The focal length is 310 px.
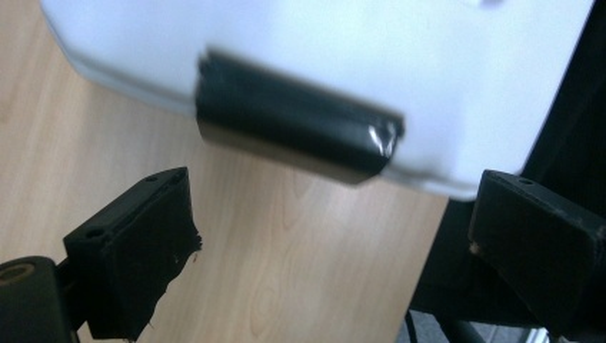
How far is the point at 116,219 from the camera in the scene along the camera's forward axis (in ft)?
0.212

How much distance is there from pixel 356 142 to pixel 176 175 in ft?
0.182

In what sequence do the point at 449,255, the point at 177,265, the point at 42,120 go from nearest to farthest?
the point at 177,265
the point at 42,120
the point at 449,255

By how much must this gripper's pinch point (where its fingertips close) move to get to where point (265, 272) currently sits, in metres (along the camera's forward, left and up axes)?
(0.147, 0.042, -0.077)

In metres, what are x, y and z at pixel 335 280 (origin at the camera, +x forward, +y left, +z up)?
(0.268, -0.028, -0.094)

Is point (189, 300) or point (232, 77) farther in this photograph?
point (189, 300)

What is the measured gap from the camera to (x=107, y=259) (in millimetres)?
59

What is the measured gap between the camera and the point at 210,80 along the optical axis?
0.093m

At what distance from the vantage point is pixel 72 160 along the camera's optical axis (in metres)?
0.235

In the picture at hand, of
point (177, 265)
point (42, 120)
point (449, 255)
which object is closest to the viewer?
point (177, 265)

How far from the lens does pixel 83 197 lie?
23.9 cm

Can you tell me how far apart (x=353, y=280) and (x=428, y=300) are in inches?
6.70

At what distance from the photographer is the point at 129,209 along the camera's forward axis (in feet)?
0.226

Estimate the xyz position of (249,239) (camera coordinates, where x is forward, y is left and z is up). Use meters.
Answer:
(0.255, 0.044, -0.056)

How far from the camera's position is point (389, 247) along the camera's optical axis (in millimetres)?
269

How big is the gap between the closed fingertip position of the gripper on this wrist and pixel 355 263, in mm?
174

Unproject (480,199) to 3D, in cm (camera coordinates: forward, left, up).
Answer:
(9.1, -5.2, -0.8)

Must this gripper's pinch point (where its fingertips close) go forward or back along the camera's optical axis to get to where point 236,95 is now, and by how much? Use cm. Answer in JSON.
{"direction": "back", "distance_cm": 1.9}

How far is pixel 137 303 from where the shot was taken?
6.8 centimetres

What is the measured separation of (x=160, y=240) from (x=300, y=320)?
8.88 inches

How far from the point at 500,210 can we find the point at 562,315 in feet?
0.086

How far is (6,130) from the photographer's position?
22.7 centimetres

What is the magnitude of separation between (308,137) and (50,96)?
0.232 metres

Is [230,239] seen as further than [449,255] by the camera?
No

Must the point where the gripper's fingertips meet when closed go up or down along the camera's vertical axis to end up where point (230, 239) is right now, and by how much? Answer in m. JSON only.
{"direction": "down", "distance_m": 0.048}

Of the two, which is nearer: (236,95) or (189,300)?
(236,95)

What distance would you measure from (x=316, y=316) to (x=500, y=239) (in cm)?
22.0
